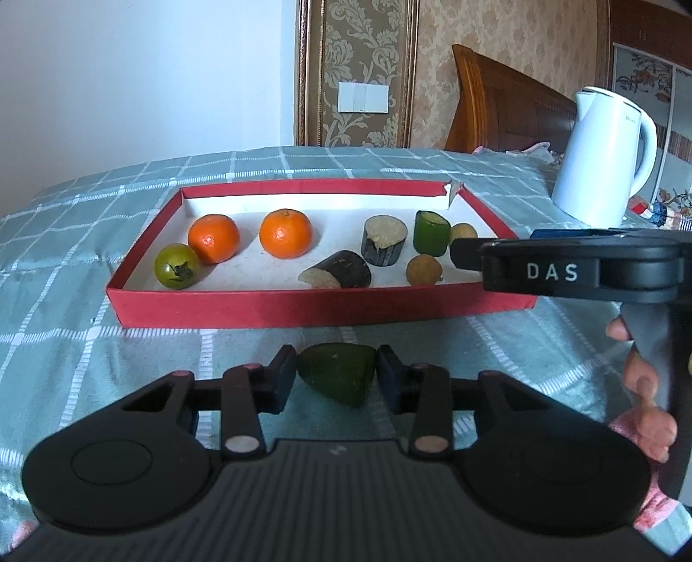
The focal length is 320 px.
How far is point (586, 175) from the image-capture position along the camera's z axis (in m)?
0.393

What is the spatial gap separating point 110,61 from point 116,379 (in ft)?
2.756

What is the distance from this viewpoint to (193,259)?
0.723ft

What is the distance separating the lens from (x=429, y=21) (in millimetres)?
844

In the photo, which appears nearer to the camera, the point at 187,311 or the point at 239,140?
the point at 187,311

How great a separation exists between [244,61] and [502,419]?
0.937m

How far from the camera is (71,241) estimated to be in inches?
11.28

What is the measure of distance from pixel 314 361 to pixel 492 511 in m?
0.114

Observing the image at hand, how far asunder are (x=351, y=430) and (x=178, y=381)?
9.3 centimetres

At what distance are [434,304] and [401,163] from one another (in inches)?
16.51

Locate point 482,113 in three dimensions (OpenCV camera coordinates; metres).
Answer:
(0.537, -0.595, 1.002)

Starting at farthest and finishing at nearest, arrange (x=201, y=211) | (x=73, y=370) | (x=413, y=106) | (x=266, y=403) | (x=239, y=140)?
1. (x=413, y=106)
2. (x=239, y=140)
3. (x=201, y=211)
4. (x=73, y=370)
5. (x=266, y=403)

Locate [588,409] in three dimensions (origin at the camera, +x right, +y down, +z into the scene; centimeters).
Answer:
(16.2, 8.7, 14.6)

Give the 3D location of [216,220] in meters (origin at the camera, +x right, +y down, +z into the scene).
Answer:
(-0.100, -0.044, 0.251)

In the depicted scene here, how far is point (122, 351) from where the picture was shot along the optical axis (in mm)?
172

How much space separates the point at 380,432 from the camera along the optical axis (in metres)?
0.146

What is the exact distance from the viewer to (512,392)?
0.081 m

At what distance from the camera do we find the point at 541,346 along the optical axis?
0.640ft

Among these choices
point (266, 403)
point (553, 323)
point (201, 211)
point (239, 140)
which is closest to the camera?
point (266, 403)

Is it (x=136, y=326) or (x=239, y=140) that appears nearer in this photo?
(x=136, y=326)

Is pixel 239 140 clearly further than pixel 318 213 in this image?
Yes

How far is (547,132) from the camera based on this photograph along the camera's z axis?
1.337 meters

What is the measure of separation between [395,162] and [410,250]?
0.330 meters
